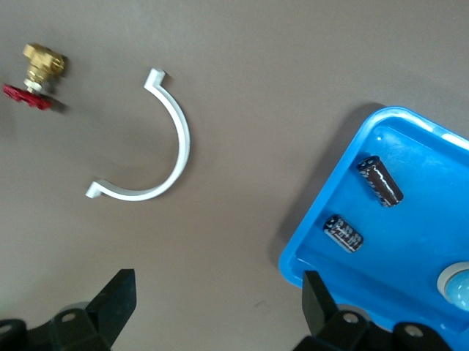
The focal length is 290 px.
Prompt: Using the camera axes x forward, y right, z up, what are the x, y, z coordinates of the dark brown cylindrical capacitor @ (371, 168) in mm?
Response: [335, 160, 12]

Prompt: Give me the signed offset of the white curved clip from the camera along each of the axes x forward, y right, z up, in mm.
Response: [385, -184, -11]

